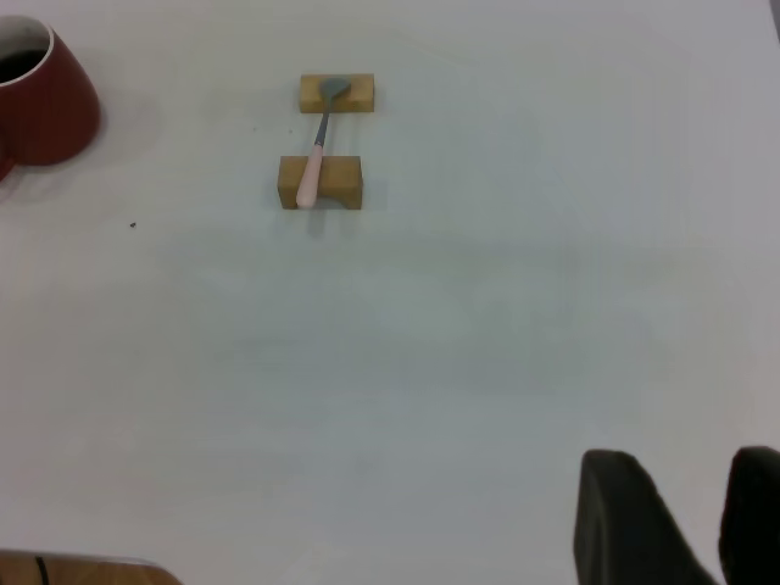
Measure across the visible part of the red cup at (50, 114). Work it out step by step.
True size ≈ 10.7 cm
Endpoints: (50, 27), (50, 165)
Apparent size = 165 − 27 = 138 px
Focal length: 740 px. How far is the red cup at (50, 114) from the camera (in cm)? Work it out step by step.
Depth = focal length × true size ÷ apparent size = 740 × 10.7 ÷ 138 = 57.4 cm
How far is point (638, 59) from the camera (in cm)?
63.4
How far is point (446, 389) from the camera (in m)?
0.49
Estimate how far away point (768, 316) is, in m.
0.51
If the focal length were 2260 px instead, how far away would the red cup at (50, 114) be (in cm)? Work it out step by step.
Depth = focal length × true size ÷ apparent size = 2260 × 10.7 ÷ 138 = 175.2 cm
